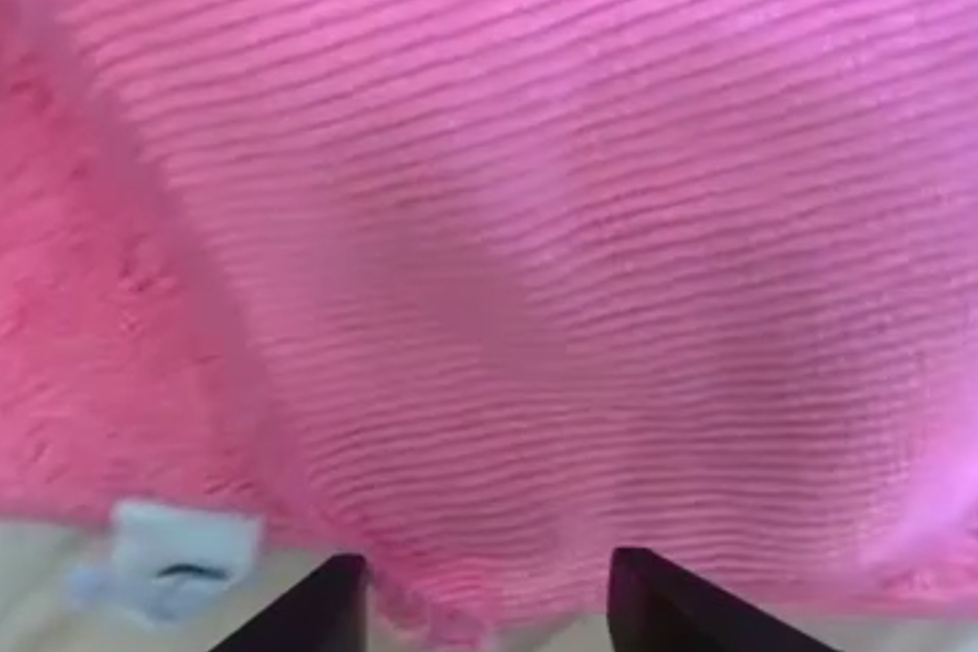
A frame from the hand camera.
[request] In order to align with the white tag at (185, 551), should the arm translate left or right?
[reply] left
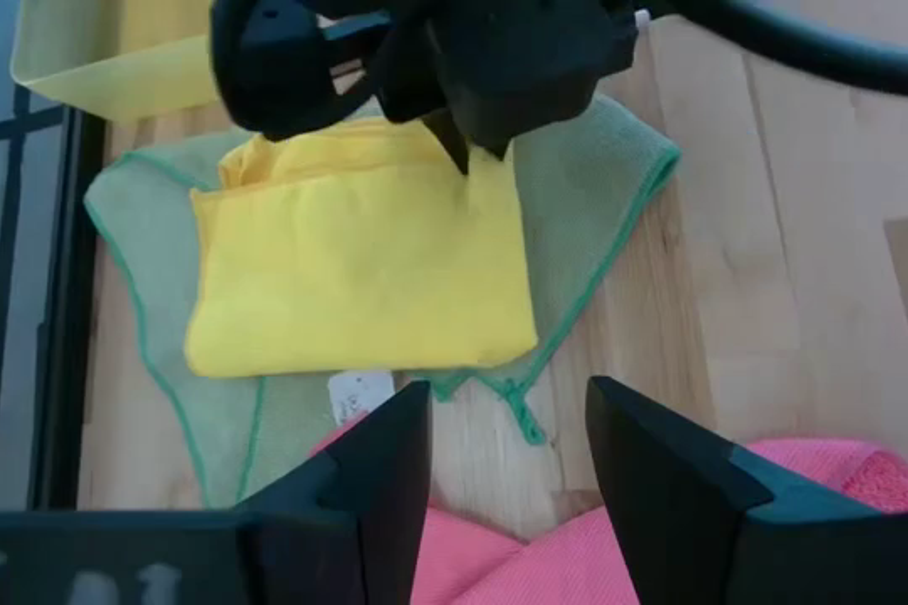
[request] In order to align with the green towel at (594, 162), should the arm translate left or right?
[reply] right
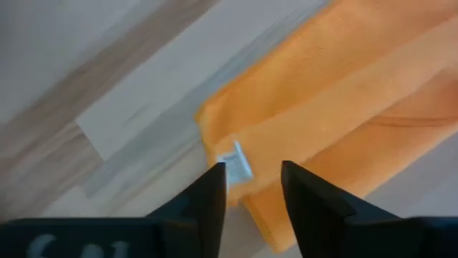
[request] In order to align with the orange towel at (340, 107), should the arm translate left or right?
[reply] right
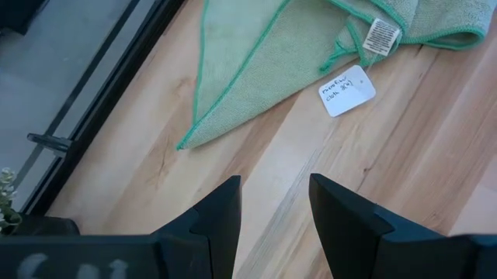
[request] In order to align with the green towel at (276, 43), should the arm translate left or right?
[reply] right
